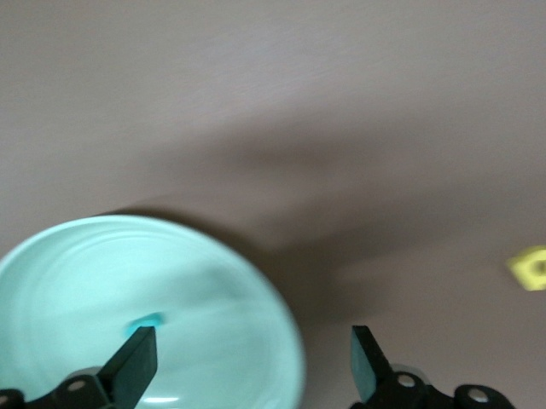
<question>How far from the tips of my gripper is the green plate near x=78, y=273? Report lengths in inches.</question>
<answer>4.6 inches</answer>
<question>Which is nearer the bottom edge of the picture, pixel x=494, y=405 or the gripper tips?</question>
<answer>pixel x=494, y=405</answer>
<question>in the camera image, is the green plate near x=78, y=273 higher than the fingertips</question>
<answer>yes</answer>
